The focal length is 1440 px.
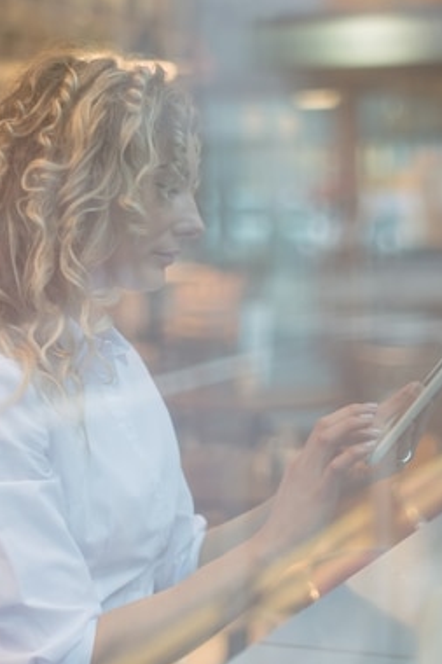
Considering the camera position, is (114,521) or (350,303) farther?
(350,303)

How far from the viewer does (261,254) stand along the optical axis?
32.0 feet

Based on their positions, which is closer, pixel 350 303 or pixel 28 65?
pixel 28 65

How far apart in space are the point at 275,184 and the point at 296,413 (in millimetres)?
6563

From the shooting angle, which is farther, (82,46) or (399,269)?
(399,269)

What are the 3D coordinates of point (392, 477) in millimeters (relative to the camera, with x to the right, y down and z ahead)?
(150, 128, 1266)

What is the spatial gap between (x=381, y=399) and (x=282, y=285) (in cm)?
858

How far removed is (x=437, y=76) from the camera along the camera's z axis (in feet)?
31.7

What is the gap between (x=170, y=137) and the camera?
123cm

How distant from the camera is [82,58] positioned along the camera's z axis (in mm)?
1193

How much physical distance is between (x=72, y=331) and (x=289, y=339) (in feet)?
21.0

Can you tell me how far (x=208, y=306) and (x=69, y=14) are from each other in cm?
171

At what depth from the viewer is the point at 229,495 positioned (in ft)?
5.99

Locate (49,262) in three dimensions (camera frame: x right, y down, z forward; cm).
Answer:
(-14, -6, 116)

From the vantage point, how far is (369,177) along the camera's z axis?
10.2 metres

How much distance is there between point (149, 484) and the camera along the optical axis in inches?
48.7

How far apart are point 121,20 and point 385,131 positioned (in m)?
3.45

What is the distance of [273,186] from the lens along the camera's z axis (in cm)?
1011

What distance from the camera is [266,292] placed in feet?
31.7

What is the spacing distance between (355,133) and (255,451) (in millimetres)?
7352

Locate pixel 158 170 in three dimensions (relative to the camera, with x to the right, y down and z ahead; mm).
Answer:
(-53, -137, 1212)
